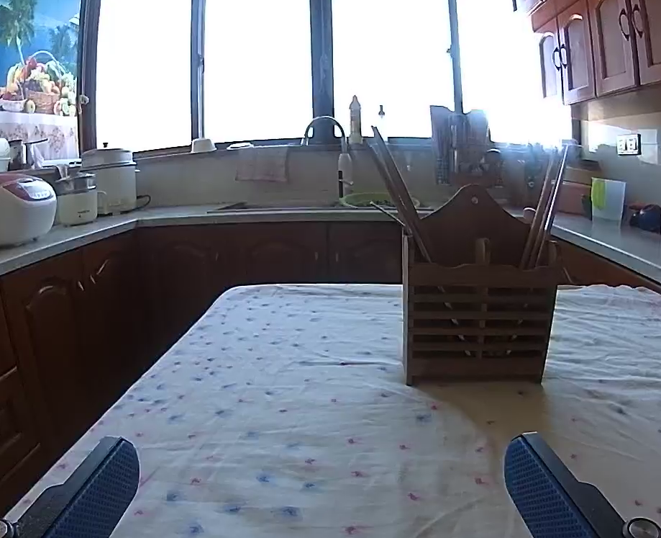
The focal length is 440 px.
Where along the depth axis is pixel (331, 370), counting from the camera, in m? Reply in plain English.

0.44 metres, roughly.

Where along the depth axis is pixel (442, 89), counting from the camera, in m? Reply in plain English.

2.07 metres, roughly.

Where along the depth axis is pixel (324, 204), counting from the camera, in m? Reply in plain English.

1.82 metres, roughly.

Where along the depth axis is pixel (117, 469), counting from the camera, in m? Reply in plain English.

0.09 metres, roughly.

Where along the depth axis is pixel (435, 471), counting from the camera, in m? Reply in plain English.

0.28 metres, roughly.

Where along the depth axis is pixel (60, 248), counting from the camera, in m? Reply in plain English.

1.11 metres, roughly.

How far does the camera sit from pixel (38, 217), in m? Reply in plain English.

That's 1.09 metres.

